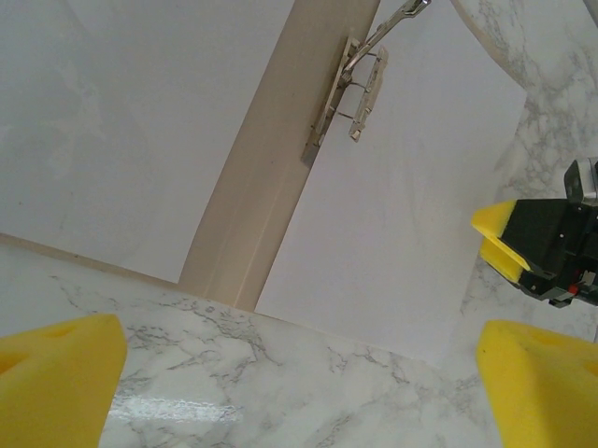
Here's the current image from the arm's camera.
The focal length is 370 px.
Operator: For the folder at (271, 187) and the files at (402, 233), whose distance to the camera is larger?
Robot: The files.
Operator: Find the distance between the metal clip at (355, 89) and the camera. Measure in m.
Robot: 0.265 metres.
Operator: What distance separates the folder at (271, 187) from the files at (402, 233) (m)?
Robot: 0.133 metres.
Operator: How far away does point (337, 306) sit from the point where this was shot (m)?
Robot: 0.281 metres.
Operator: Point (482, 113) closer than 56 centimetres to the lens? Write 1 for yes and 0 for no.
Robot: 1
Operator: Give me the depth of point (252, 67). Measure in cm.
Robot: 22.3 centimetres.
